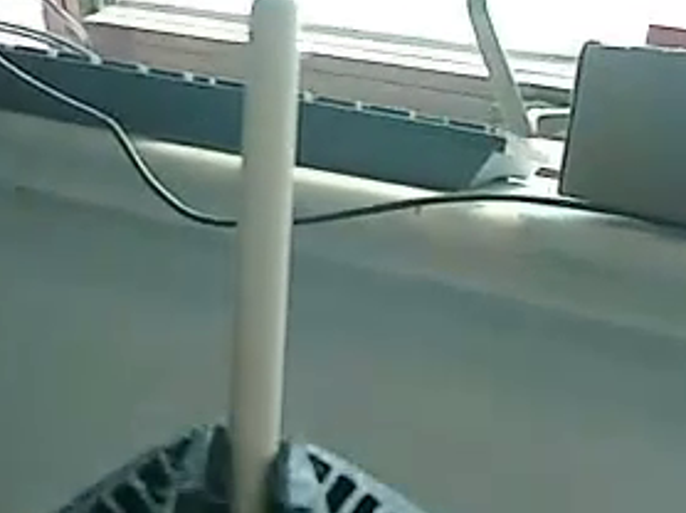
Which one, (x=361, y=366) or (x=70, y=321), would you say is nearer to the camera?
(x=361, y=366)

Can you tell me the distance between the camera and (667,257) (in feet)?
1.149

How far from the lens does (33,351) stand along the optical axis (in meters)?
0.497

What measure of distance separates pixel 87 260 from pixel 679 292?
253 millimetres

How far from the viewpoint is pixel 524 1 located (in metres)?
0.763

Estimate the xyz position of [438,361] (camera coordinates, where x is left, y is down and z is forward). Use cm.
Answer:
(-3.5, 3.9, 41.5)

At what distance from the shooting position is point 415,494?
16.68 inches

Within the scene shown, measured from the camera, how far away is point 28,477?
505 millimetres

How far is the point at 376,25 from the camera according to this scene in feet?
2.676

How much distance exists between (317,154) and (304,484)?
11.82 inches

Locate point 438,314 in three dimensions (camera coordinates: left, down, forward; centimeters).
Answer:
(-3.5, 2.2, 41.3)

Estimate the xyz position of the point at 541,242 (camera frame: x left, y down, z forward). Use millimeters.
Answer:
(-66, -4, 368)

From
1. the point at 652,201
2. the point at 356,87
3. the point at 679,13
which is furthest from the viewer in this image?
the point at 356,87

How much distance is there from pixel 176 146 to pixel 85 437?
0.151 meters

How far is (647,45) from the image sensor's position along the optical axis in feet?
1.170

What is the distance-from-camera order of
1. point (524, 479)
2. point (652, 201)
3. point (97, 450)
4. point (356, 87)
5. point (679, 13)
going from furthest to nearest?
1. point (356, 87)
2. point (679, 13)
3. point (97, 450)
4. point (524, 479)
5. point (652, 201)

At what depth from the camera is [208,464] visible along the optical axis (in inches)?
4.79

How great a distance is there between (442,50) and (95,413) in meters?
0.411

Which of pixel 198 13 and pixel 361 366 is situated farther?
pixel 198 13

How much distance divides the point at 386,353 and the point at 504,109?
347mm

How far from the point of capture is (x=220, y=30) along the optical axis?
0.869m
